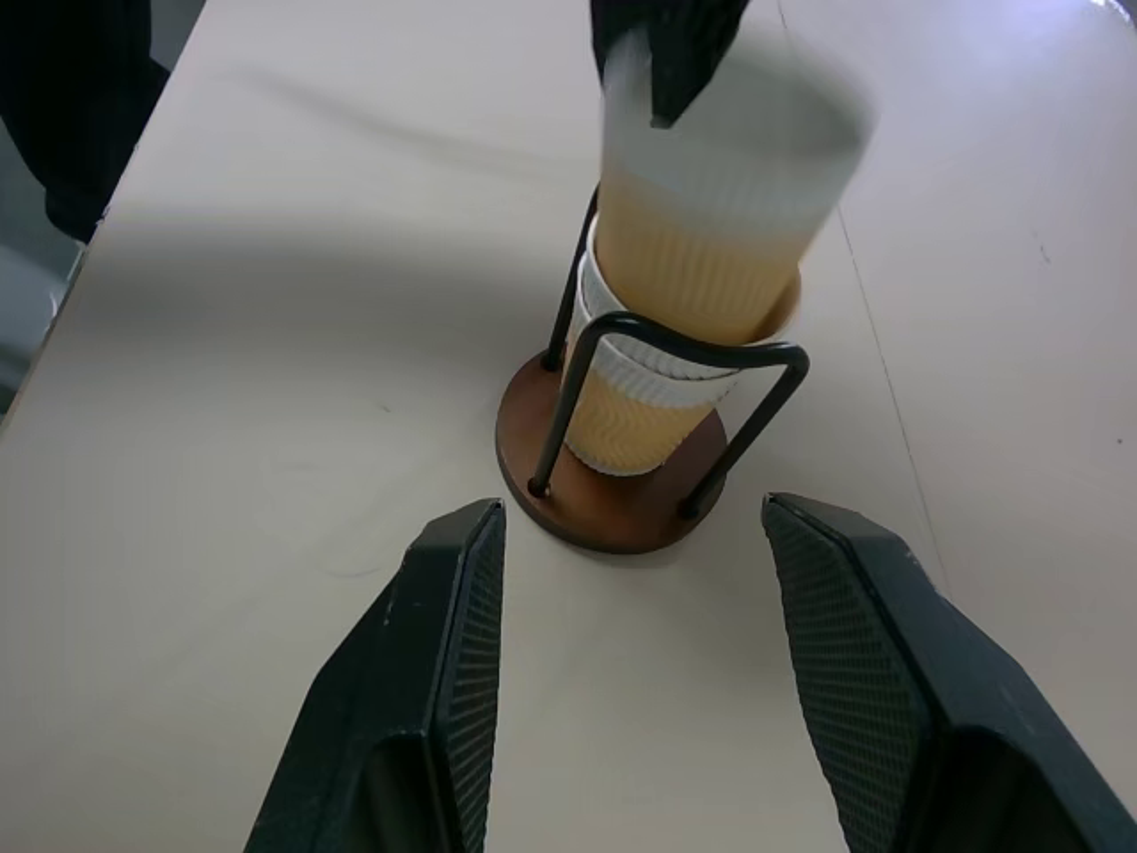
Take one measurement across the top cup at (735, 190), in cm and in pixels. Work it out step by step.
True span ≈ 6.3 cm
Endpoints: (600, 183), (838, 196)
Span in pixels = sqrt((838 - 600)^2 + (196 - 183)^2) = 238 px
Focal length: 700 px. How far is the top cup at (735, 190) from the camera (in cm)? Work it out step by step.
Depth = focal length * true span / span in pixels = 700 * 6.3 / 238 = 18.5 cm
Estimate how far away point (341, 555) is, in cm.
27.4
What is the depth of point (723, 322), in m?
0.208
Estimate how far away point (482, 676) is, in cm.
7.6
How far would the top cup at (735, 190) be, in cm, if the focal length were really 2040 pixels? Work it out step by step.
Depth = focal length * true span / span in pixels = 2040 * 6.3 / 238 = 54.0 cm
